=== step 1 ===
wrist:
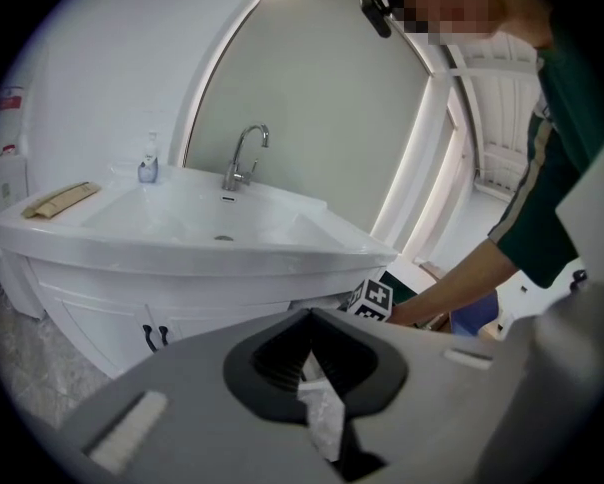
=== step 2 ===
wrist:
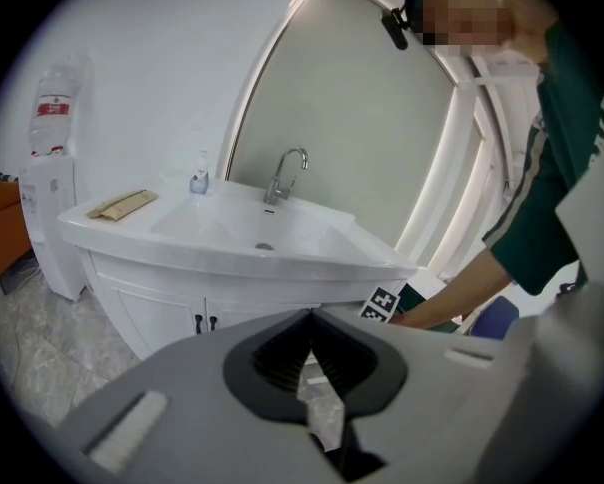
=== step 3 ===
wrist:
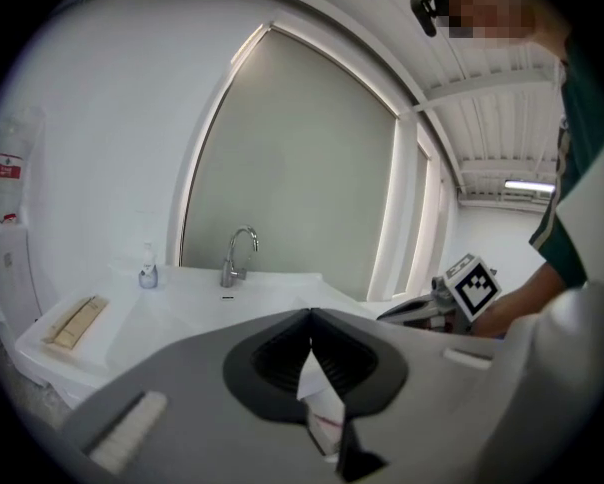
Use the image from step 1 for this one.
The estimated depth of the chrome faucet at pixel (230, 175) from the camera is 493 mm.
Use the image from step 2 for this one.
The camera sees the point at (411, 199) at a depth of 1133 mm.
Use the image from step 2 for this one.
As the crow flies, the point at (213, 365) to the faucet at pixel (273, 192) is 628 mm.
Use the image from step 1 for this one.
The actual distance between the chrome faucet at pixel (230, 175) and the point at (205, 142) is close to 277 mm.
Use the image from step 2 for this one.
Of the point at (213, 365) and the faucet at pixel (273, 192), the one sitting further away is the faucet at pixel (273, 192).
